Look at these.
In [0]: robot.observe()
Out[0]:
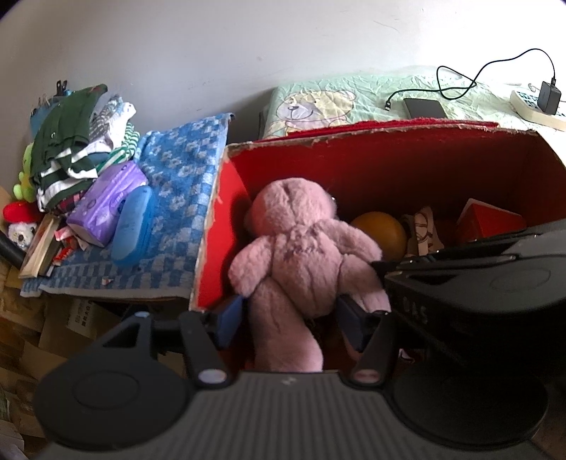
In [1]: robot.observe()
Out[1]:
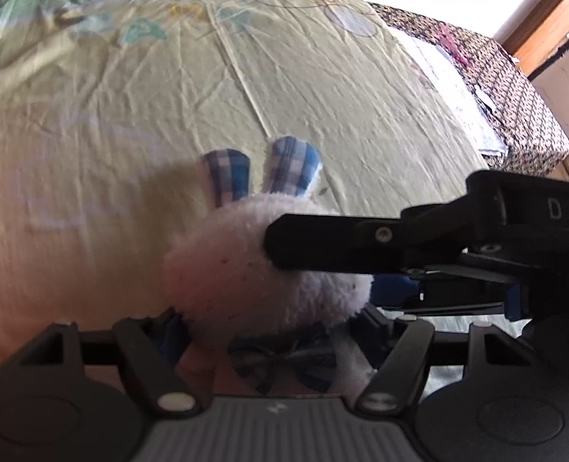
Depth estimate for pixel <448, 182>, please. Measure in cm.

About 26.8 cm.

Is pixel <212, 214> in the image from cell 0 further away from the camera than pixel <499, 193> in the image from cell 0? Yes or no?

no

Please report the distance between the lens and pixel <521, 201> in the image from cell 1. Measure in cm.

Roughly 6.6 cm.

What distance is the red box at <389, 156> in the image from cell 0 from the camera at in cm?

About 19.2 cm.

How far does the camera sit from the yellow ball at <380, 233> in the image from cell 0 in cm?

Depth: 20.9 cm.

